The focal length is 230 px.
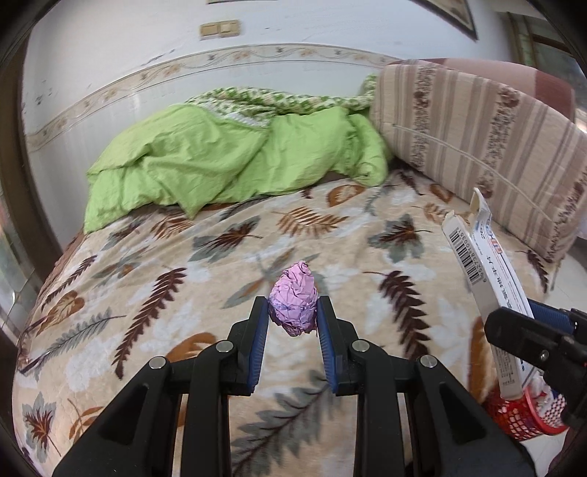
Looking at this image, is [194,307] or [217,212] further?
[217,212]

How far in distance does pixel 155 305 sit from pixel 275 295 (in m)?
0.299

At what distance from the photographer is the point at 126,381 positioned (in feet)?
0.614

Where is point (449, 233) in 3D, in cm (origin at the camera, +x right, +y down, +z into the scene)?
(8.8, -0.6, 10.4)

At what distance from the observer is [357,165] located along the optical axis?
73.2 centimetres

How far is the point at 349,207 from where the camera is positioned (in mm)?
543

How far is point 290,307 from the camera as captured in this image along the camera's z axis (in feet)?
0.357

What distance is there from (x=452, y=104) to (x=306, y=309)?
0.655m

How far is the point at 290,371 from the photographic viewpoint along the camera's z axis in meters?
0.217

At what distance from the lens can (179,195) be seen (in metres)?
0.532

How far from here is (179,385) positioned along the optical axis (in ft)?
0.199

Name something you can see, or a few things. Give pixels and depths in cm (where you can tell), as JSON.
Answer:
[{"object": "striped cushion", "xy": [484, 143]}, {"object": "leaf-print blanket", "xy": [154, 294], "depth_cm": 33.0}, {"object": "white medicine box", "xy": [488, 279]}, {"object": "bunched green quilt", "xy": [228, 161], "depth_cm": 58.1}, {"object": "crumpled pink paper ball", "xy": [294, 303], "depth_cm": 11.0}, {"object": "red mesh basket", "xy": [514, 415]}]

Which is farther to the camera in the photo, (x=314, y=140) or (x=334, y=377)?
(x=314, y=140)

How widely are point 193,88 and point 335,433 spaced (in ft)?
3.530

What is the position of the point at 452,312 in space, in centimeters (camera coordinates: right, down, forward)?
(21.9, 9.2, 24.3)

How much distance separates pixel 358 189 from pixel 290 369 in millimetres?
554

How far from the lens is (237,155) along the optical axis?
23.49 inches

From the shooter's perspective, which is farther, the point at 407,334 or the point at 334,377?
the point at 407,334
